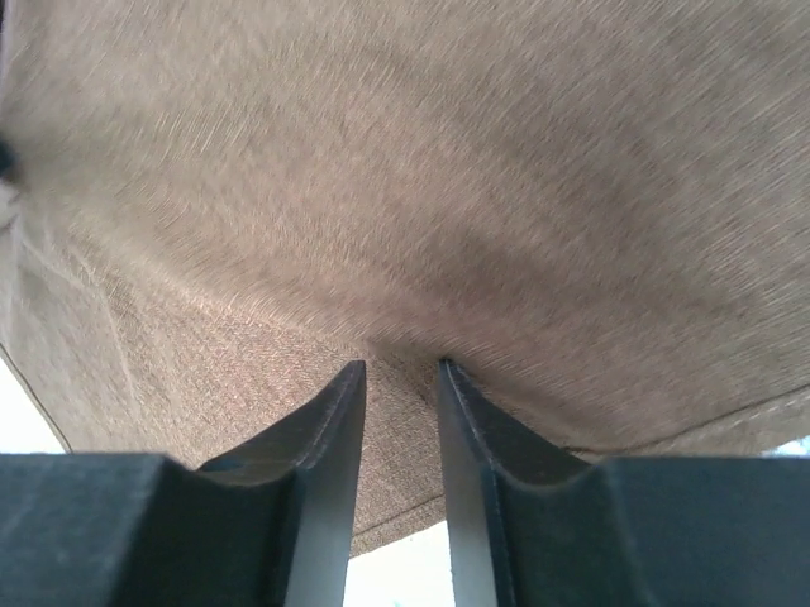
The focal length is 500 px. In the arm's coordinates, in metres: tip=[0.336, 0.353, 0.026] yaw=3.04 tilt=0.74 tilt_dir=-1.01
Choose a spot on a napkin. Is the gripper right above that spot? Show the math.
Napkin: pixel (418, 191)
Going straight down, the gripper lands at: (414, 362)
Gap right in the image ≈ 0.000 m
Gap up in the image ≈ 0.052 m
Image right, in the arm's axes = (cos(yaw), sin(yaw)) = (cos(3.04), sin(3.04)) = (-0.995, 0.101)
Image up, in the arm's axes = (-sin(yaw), cos(yaw)) = (-0.101, -0.995)
Move = gap right × image right + gap up × image up = 0.000 × (-0.995, 0.101) + 0.052 × (-0.101, -0.995) = (-0.005, -0.052) m
Target = tip + move = (0.336, 0.353) + (-0.005, -0.052) = (0.331, 0.301) m
Distance to move = √((-0.005)² + (-0.052)²) = 0.052 m
Lined up (within 0.02 m)? 0.052 ≥ 0.02, so no
